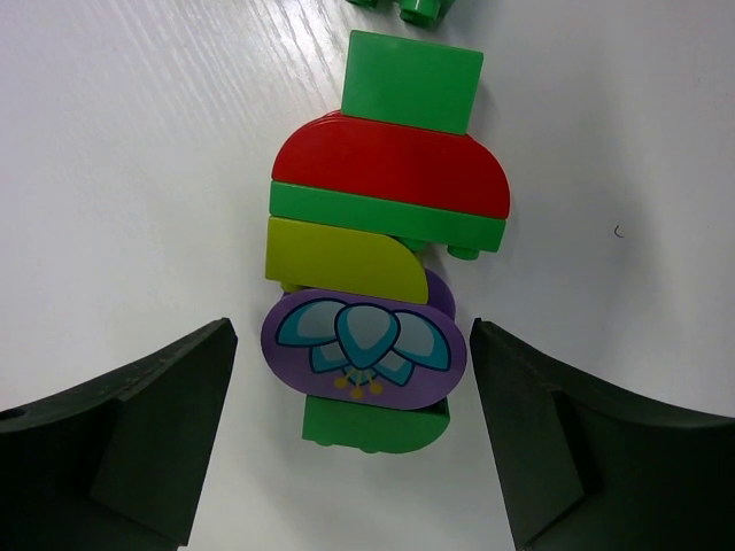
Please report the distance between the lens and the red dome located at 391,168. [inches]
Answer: 4.5 inches
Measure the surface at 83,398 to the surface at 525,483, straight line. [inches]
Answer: 3.7 inches
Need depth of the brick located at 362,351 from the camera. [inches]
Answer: 5.4 inches
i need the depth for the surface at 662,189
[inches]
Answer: 5.6 inches
